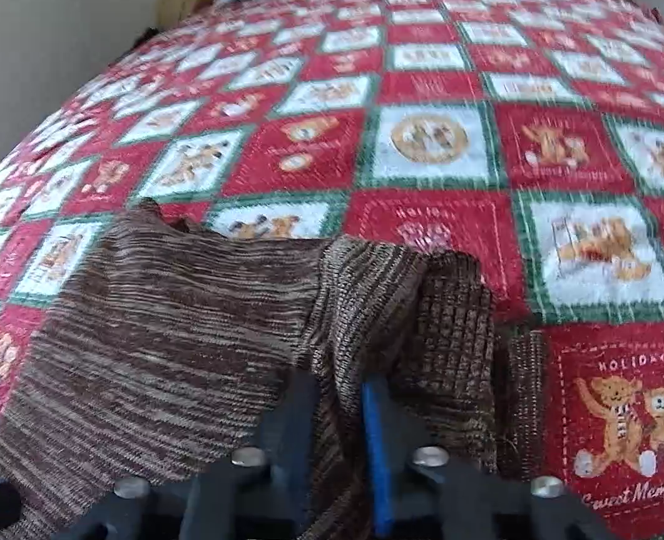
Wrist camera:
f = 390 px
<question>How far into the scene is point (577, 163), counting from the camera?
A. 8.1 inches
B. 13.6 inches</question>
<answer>A</answer>
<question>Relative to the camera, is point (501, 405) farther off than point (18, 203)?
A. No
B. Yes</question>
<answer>A</answer>
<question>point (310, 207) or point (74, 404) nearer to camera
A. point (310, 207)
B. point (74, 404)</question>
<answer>B</answer>
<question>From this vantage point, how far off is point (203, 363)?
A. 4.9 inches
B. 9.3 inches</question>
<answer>A</answer>
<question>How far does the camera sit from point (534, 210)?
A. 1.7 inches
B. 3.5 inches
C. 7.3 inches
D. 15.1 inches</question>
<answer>C</answer>
